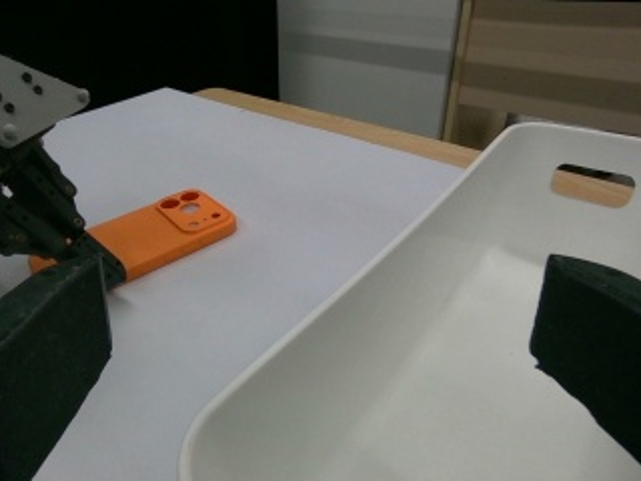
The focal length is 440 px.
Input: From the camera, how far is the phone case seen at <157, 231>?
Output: 32.7 centimetres
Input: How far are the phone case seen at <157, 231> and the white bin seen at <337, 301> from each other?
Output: 22.4 centimetres
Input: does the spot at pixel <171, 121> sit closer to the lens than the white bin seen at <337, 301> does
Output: nope
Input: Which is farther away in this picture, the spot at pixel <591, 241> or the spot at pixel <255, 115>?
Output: the spot at pixel <255, 115>
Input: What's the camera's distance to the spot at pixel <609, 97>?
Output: 121.5 centimetres
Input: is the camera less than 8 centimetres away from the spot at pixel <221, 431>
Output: nope
